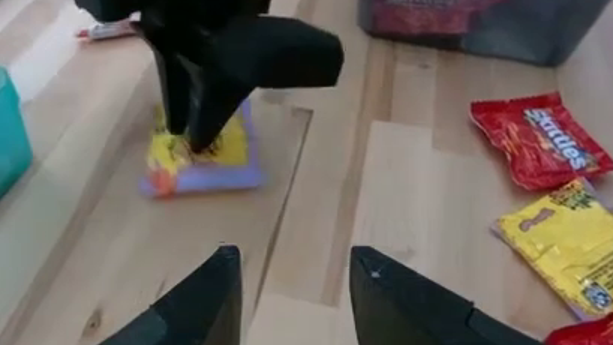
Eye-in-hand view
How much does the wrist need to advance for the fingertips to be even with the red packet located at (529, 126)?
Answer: 23.6 cm more.
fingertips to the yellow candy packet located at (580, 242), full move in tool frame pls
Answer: It's 17.2 cm to the right, 6.8 cm down and 14.5 cm forward.
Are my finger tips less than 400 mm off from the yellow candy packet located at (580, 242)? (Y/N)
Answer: Y
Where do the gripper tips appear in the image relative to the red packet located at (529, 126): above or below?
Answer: The gripper tips appear below the red packet located at (529, 126) in the image.
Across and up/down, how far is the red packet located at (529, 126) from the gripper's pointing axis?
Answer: In gripper coordinates, pointing the fingers straight at the red packet located at (529, 126) calls for a shift of 18.3 cm to the right and 2.4 cm down.
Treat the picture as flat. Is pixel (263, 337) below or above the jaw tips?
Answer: Pixel (263, 337) appears below the jaw tips in the picture.
